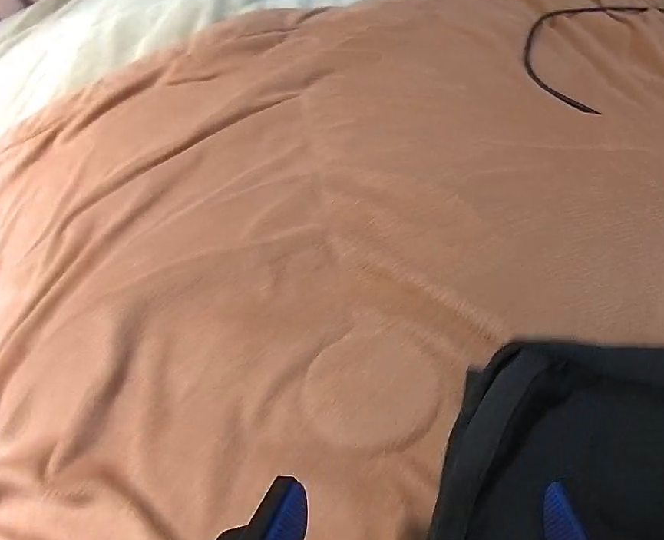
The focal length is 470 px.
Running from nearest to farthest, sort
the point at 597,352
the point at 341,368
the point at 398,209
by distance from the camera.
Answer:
the point at 597,352 → the point at 341,368 → the point at 398,209

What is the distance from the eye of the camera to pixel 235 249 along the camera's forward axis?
232mm

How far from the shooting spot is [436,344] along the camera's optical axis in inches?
7.01

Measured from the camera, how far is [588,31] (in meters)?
0.312

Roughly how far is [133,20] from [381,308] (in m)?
0.482

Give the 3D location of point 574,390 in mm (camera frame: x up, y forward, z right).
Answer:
(-40, 145, 83)

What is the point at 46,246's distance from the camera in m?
0.288

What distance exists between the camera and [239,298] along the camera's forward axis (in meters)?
0.213

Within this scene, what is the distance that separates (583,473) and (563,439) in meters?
0.014

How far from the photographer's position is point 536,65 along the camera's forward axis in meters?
0.288

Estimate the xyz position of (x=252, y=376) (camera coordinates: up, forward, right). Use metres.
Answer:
(-0.042, 0.189, -0.033)

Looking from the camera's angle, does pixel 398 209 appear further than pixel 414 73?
No

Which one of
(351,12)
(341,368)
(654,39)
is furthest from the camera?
(351,12)

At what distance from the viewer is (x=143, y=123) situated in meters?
0.353

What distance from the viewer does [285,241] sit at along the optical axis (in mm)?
228

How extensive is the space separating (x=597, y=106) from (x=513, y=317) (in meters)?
0.168

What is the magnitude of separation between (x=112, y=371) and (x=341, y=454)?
0.120m

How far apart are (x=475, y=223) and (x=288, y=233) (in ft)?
0.289

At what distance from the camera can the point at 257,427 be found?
176mm

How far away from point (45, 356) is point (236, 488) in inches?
5.52

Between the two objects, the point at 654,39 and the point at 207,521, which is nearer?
the point at 207,521

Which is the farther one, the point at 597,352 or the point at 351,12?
the point at 351,12

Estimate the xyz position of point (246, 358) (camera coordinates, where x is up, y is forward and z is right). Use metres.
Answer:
(-0.036, 0.194, -0.036)
